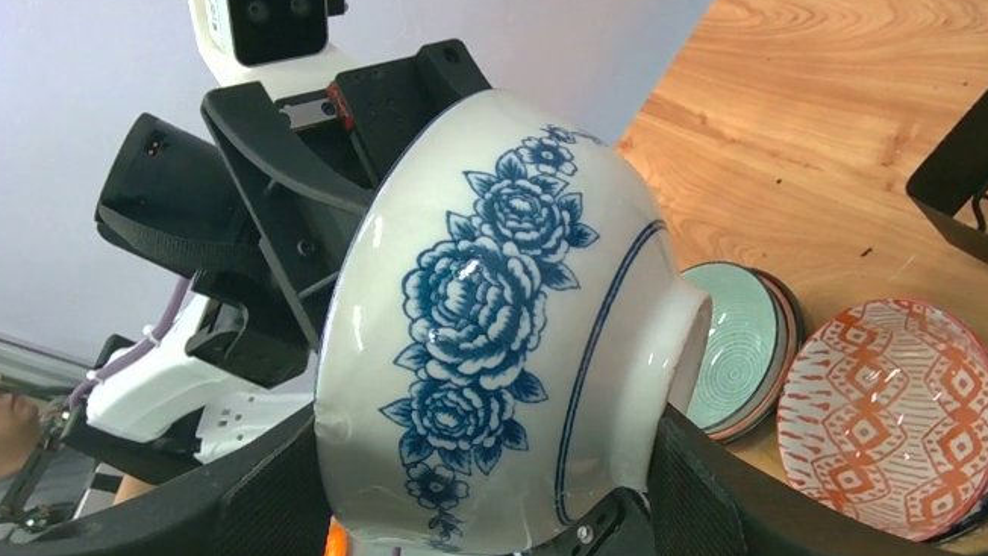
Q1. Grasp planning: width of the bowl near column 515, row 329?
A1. 6.6 cm

